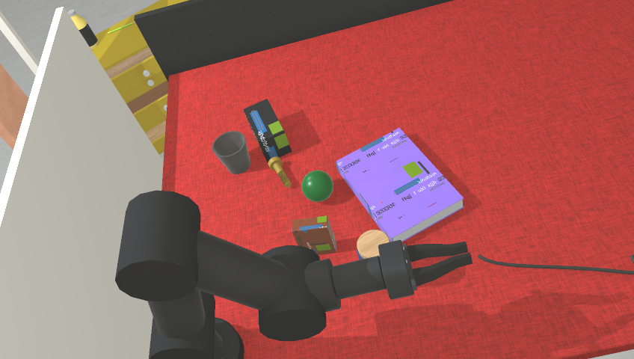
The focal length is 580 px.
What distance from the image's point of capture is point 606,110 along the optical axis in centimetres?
121.4

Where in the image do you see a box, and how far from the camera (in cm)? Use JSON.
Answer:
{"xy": [268, 130], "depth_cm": 129.0}

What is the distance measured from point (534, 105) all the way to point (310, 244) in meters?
0.589

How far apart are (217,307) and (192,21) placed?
2.549 ft

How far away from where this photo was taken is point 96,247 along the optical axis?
4.328 feet

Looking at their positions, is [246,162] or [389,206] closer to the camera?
[389,206]

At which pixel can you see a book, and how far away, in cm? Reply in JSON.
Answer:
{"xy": [398, 185], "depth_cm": 116.8}

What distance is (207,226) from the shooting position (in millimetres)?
1252

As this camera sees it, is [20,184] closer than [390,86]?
Yes

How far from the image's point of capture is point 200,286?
2.584 feet

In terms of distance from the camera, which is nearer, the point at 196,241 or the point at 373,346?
the point at 196,241

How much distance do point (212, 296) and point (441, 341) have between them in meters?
0.397

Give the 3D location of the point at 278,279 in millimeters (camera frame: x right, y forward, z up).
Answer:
(-56, 839, -145)

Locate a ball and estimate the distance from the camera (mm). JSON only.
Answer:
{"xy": [317, 185], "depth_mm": 1178}

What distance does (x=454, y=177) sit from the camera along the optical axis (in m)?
1.190

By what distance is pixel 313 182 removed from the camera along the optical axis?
1.180 metres

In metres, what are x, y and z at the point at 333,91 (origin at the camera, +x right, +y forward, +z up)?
(0.042, 1.435, 0.219)

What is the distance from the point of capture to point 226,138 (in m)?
1.321

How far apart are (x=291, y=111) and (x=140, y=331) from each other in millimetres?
665

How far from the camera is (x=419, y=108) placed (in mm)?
1336
